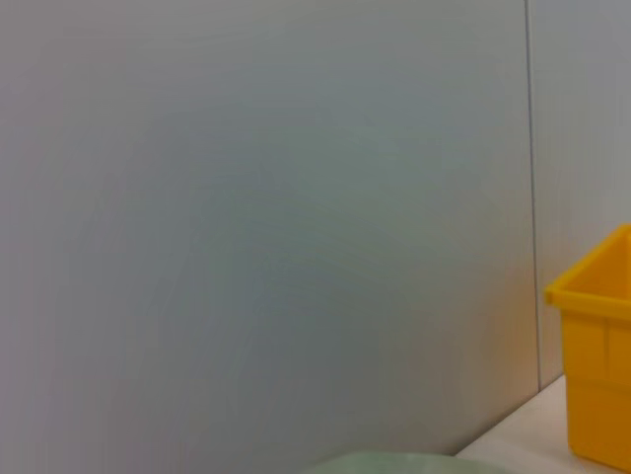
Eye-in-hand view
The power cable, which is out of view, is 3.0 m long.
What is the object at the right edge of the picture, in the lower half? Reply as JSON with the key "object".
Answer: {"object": "yellow plastic bin"}
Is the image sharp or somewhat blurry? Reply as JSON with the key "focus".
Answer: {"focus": "somewhat blurry"}
So how far is the spot at <219, 213> from the spot at <218, 388> in centimeters? No need to be exact. Say it as you would aloud.
Answer: Eight centimetres
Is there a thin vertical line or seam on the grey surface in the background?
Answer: Yes, there is.
Tell me the distance from the viewpoint to the spot at <411, 335>. [centimeters] No need to be exact. Say it as you would aloud.
Answer: Thirty-seven centimetres
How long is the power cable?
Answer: 3.0 m
Which is further into the scene, the point at <596, 396> or the spot at <218, 388>?
Answer: The point at <596, 396>
